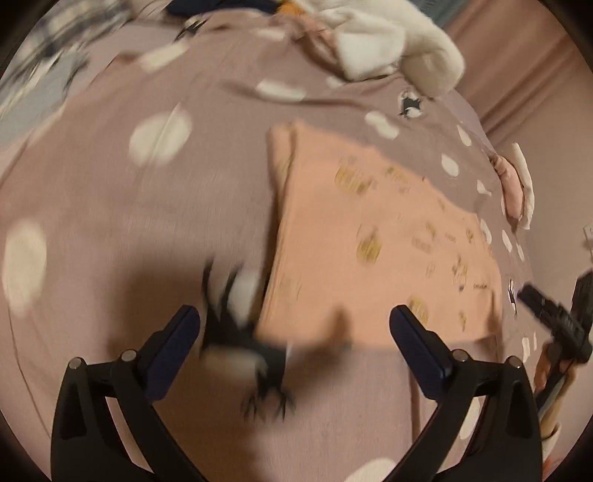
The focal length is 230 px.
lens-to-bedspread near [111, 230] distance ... 0.117 metres
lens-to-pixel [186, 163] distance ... 0.162 metres
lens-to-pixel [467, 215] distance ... 0.328 metres
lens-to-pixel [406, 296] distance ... 0.188 metres
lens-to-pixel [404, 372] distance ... 0.155 metres
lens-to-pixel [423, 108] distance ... 0.404 metres
